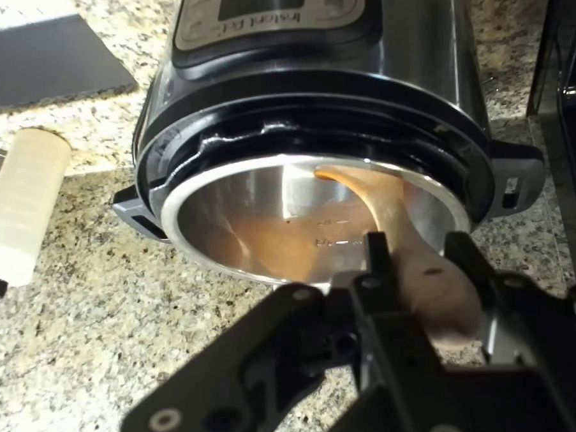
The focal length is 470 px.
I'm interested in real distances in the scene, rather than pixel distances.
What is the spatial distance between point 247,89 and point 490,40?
286 mm

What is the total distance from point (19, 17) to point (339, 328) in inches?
26.20

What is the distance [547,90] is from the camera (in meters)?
0.413

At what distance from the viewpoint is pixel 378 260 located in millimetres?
142

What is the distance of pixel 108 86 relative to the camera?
525 millimetres

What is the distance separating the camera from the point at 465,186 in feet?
0.867

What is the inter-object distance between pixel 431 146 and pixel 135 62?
0.339 meters

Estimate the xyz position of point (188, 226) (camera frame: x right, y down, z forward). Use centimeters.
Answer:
(-6.8, 0.7, 33.3)

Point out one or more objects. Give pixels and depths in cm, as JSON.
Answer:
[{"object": "cooking stick", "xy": [434, 289], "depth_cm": 13.4}, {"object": "rice cooker", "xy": [419, 50], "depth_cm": 24.4}]

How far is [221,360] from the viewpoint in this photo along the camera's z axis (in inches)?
3.79

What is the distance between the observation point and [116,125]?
22.04 inches

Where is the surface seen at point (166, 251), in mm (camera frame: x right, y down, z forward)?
(-139, 41, 559)

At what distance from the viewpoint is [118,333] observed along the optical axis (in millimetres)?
528

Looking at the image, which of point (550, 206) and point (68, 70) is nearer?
point (550, 206)

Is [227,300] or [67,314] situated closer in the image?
[227,300]

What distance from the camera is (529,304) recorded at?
0.109 meters

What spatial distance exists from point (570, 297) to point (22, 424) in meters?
0.562

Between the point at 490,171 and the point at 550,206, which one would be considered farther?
the point at 550,206
